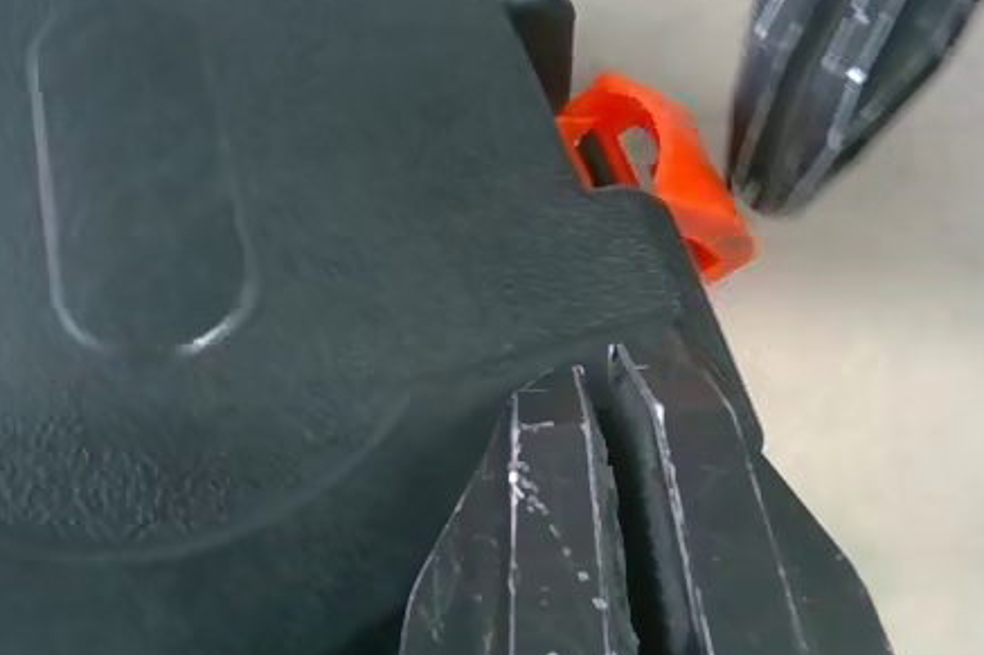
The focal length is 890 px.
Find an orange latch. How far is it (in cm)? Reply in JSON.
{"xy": [615, 106], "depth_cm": 14.5}
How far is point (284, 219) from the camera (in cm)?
10.8
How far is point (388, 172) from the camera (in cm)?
11.4
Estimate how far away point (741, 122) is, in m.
0.156
